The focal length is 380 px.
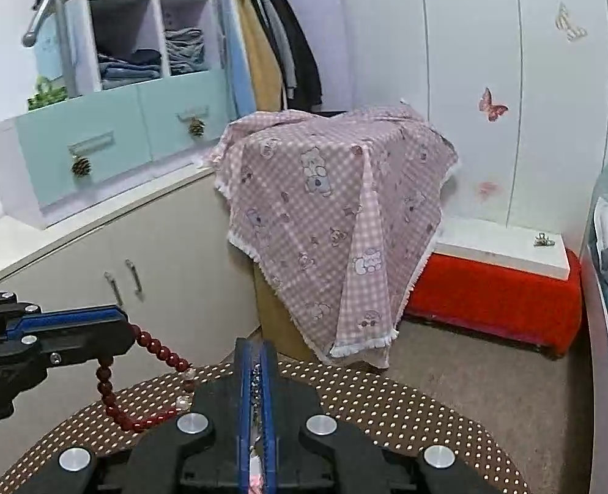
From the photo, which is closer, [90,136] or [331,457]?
[331,457]

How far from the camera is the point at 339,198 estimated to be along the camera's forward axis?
3.297 ft

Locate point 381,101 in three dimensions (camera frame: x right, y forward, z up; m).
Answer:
(0.347, 1.533, 0.623)

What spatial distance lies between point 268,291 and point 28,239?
32.19 inches

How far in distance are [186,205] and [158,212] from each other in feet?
0.33

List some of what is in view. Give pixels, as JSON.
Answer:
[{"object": "chain", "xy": [254, 384]}]

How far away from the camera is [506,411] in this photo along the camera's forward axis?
1086 mm

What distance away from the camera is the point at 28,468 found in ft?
0.93

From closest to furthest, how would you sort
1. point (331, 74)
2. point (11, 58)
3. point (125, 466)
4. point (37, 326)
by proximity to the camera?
point (125, 466)
point (37, 326)
point (11, 58)
point (331, 74)

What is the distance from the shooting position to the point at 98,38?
883mm

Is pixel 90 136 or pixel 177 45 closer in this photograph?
pixel 90 136

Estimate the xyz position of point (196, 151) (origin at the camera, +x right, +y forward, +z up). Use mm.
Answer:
(-336, 1146, 308)

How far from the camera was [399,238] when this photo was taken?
1.15m

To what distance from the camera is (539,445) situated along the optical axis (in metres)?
0.94

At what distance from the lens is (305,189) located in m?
1.05

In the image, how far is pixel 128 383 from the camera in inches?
37.03

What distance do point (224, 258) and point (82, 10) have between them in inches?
34.63

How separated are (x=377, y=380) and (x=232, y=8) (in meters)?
1.22
